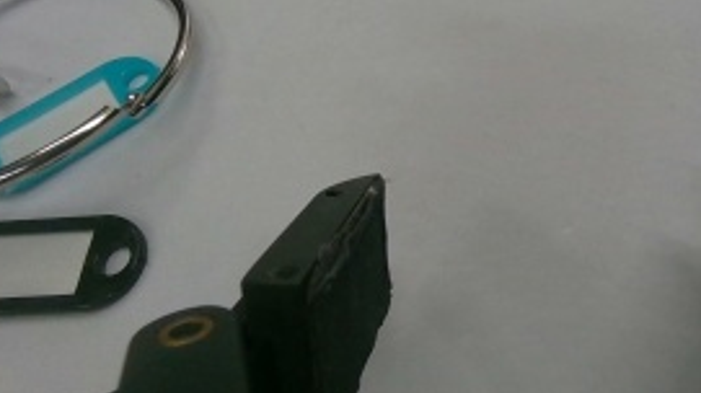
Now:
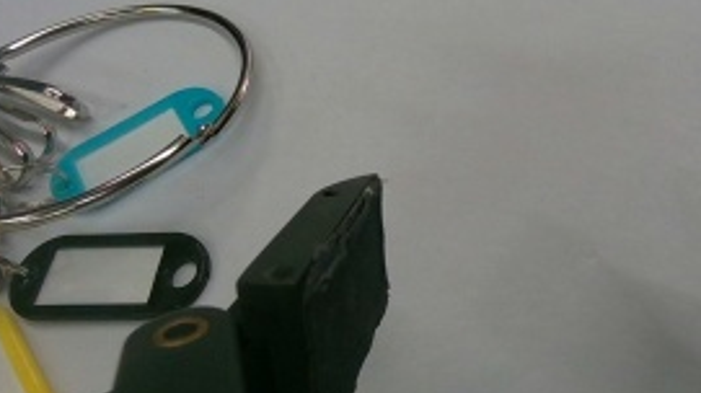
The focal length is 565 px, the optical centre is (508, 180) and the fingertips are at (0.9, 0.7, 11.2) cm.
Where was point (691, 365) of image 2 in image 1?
[687, 361]
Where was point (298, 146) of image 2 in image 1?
[244, 117]
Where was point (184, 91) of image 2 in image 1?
[117, 61]
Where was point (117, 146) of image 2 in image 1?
[41, 122]
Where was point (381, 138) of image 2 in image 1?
[338, 107]
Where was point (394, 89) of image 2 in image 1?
[351, 54]
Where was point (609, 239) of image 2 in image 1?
[595, 222]
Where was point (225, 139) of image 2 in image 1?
[162, 112]
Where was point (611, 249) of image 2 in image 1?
[598, 234]
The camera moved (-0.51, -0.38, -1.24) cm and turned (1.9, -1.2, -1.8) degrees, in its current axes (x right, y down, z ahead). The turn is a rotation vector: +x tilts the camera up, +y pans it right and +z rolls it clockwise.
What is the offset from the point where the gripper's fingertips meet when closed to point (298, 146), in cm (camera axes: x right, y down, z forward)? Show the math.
In image 1: (244, 117)
Lens distortion: small
With the camera's turn undone = (244, 117) rotated by (-1.9, 1.2, 1.8) degrees = (261, 128)
Parallax in x = 261 − 298 = -37 px
Pixels from centre = 261 − 508 = -247 px
Depth = (focal length × move right − pixels from centre × move ahead) / parallax = (565 × (-0.51) − (-247) × (-1.24)) / (-37) = (-288.15 − 306.28) / (-37) = -594.43 / (-37) = 16.1 cm
Right of the camera = (x − centre x) × depth / focal length = (298 − 508) × 16.1 / 565 = -6.0 cm
Down from the camera = (y − centre y) × depth / focal length = (146 − 180) × 16.1 / 565 = -1.0 cm
From the fingertips = (right, down, depth) − fingertips = (-6.0, -1.0, 16.1) − (0.9, 0.7, 11.2) = (-6.9, -1.7, 4.9) cm
Between the fingers? no
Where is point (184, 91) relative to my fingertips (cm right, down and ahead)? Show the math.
In image 1: (117, 61)
Lens distortion: small
With the camera's turn undone = (117, 61) rotated by (-1.9, 1.2, 1.8) degrees = (140, 70)
Parallax in x = 140 − 184 = -44 px
Pixels from centre = 140 − 508 = -368 px
Depth = (focal length × move right − pixels from centre × move ahead) / parallax = (565 × (-0.51) − (-368) × (-1.24)) / (-44) = (-288.15 − 456.32) / (-44) = -744.47 / (-44) = 16.9 cm
Right of the camera = (x − centre x) × depth / focal length = (184 − 508) × 16.9 / 565 = -9.7 cm
Down from the camera = (y − centre y) × depth / focal length = (91 − 180) × 16.9 / 565 = -2.7 cm
From the fingertips = (right, down, depth) − fingertips = (-9.7, -2.7, 16.9) − (0.9, 0.7, 11.2) = (-10.6, -3.4, 5.7) cm
Between the fingers? no
